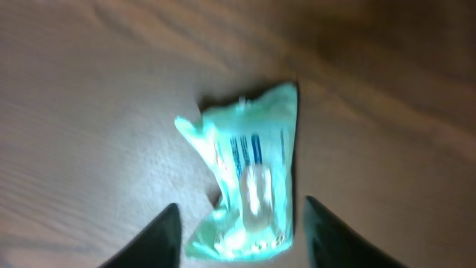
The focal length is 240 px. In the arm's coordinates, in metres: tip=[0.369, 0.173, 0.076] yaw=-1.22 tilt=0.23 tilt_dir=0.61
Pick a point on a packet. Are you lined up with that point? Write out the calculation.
Packet: pixel (245, 171)
Going straight down, the gripper lands at: (240, 176)
Offset right in the image ≈ 0.003 m
Offset up in the image ≈ 0.003 m
Image right, in the arm's axes = (cos(yaw), sin(yaw)) = (cos(-1.22), sin(-1.22)) = (0.344, -0.939)
Image up, in the arm's axes = (-sin(yaw), cos(yaw)) = (0.939, 0.344)
Move = offset right * image right + offset up * image up = 0.003 * (0.344, -0.939) + 0.003 * (0.939, 0.344) = (0.004, -0.002) m
Target = tip + move = (0.369, 0.173) + (0.004, -0.002) = (0.373, 0.171) m
Distance to move = sqrt(0.004^2 + (-0.002)^2) = 0.004 m
Lined up (within 0.02 m)? 0.004 < 0.02, so yes
